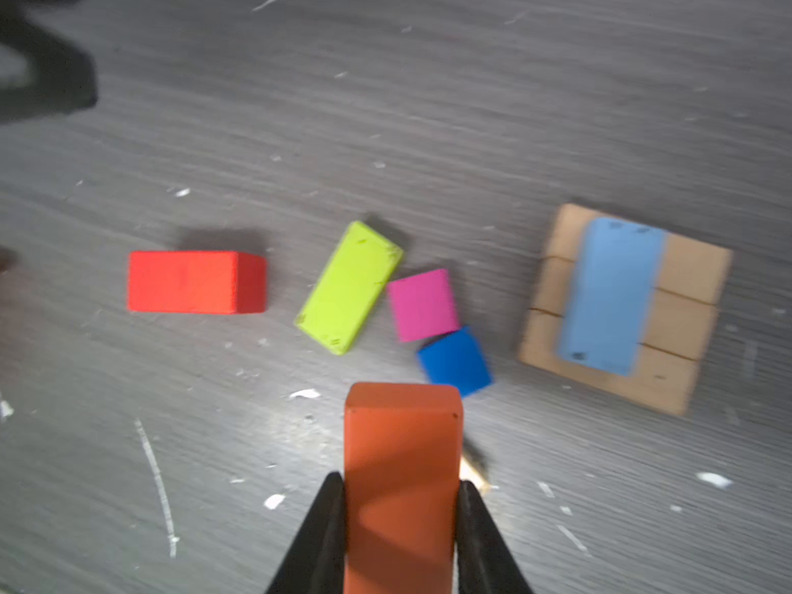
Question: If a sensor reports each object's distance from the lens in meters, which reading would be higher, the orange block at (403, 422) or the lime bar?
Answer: The lime bar.

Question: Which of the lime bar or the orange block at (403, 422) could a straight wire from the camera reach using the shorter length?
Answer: The orange block.

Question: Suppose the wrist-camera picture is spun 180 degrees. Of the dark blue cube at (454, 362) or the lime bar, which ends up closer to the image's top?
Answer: The dark blue cube.

